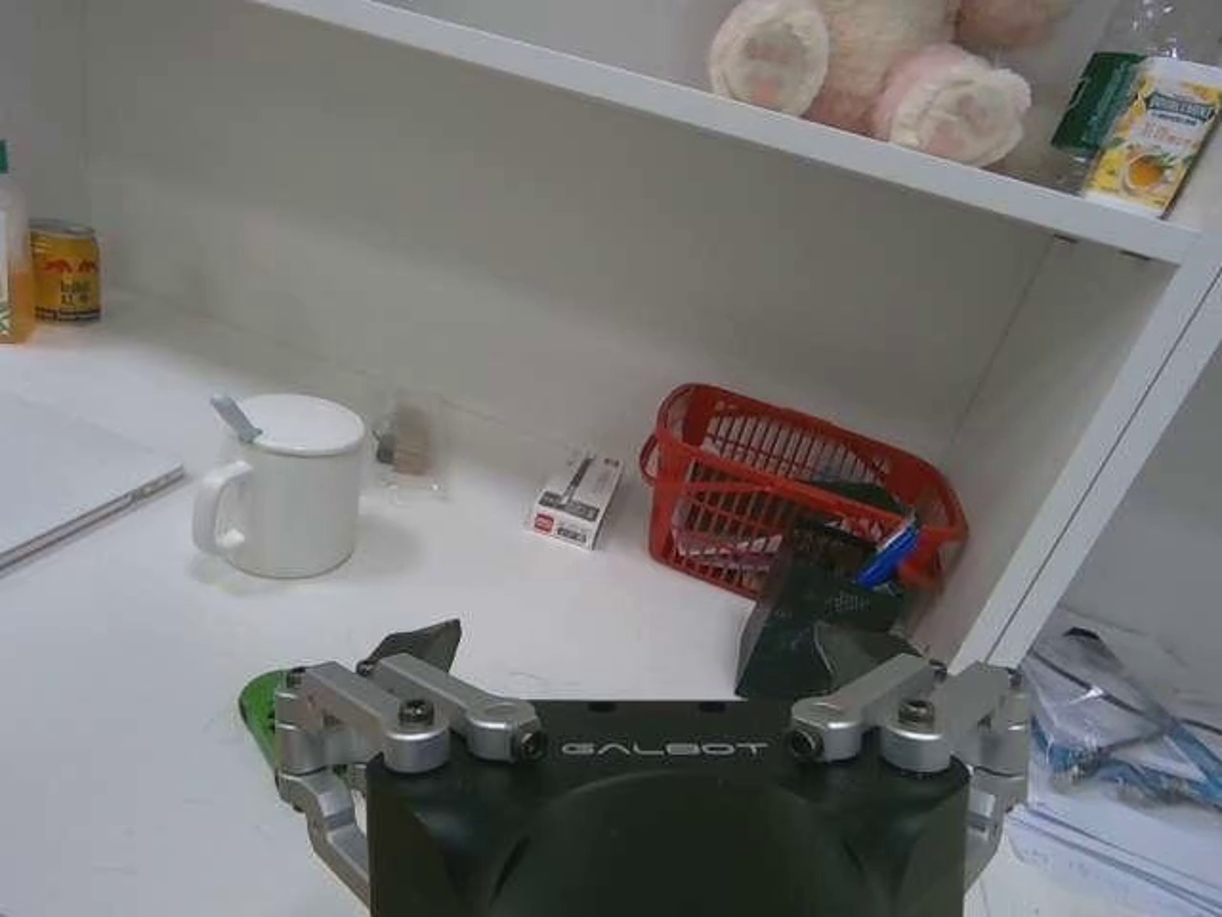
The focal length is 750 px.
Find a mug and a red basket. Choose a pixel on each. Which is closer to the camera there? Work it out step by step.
Mug: pixel (293, 486), depth ≈ 46.0 cm
Red basket: pixel (802, 503), depth ≈ 55.1 cm
Depths: 46.0 < 55.1
Closer: mug
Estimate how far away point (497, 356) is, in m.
0.778
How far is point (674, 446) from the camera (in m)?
0.571
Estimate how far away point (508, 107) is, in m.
0.686
